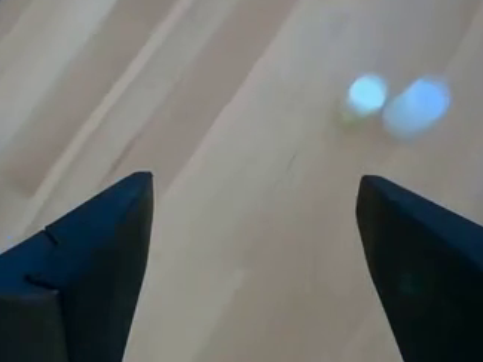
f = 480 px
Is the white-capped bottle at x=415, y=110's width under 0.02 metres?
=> Nope
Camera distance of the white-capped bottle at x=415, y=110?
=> 0.358 metres
